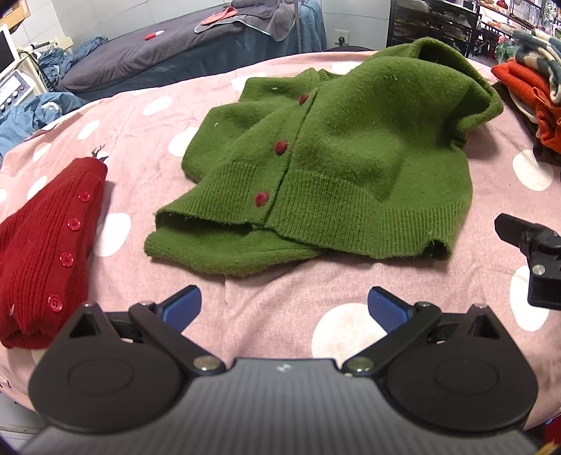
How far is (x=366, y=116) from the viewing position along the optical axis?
9.44 inches

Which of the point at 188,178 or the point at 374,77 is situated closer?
the point at 374,77

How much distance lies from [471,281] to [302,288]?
166mm

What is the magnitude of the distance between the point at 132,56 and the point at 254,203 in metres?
1.124

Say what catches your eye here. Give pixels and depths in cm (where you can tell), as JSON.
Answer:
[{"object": "green knitted cardigan", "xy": [332, 168], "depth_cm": 21.5}, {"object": "pink dotted bed cover", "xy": [267, 308], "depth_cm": 21.6}, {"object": "folded red cardigan", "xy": [48, 252]}]

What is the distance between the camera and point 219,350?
0.667ft

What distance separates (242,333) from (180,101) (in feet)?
1.488

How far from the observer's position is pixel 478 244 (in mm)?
216

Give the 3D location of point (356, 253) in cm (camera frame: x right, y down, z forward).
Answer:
(6.3, 2.4, 22.4)

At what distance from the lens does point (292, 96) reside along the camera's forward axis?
0.351 m

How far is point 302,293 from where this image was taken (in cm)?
22.5

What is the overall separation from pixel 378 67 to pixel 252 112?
174mm

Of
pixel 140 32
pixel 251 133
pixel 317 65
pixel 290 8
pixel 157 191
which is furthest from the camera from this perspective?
pixel 140 32

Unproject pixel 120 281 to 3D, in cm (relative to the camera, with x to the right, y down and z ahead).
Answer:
(-18.7, 6.3, 25.1)

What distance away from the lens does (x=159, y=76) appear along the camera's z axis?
865 millimetres

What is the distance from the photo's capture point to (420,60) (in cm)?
22.2

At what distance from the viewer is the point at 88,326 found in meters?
0.073
